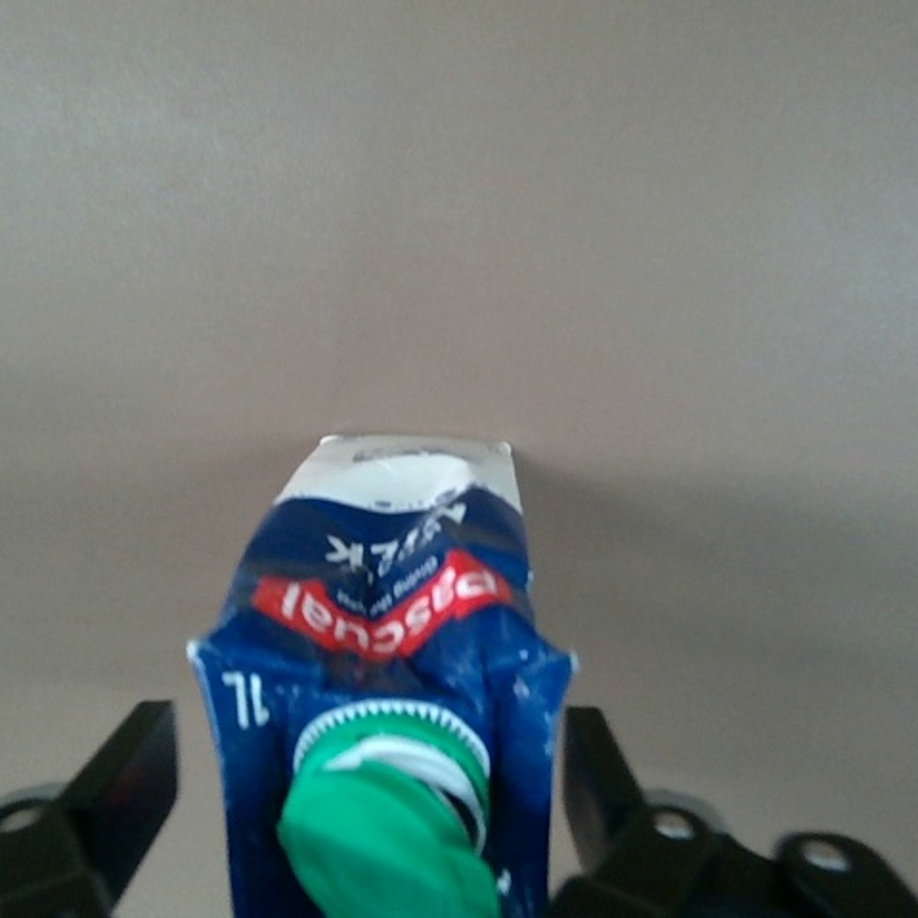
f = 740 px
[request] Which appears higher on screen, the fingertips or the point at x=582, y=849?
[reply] The fingertips.
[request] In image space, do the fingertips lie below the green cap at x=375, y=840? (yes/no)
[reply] No.
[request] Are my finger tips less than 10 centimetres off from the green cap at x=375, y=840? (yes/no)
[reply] Yes.
